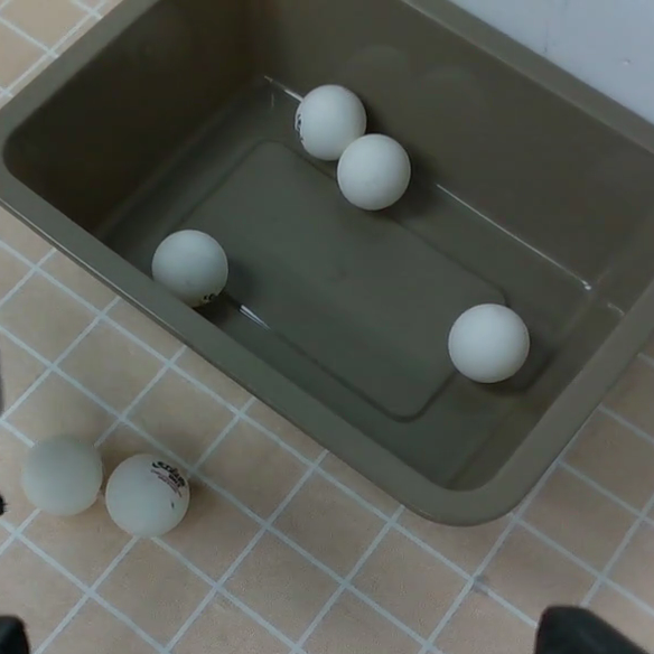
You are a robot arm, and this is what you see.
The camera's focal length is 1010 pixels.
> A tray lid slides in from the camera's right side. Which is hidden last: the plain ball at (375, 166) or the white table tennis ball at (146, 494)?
The white table tennis ball.
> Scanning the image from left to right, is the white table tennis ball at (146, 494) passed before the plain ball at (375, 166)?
Yes.
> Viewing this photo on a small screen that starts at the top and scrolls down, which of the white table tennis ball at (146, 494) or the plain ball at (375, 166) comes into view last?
The white table tennis ball.
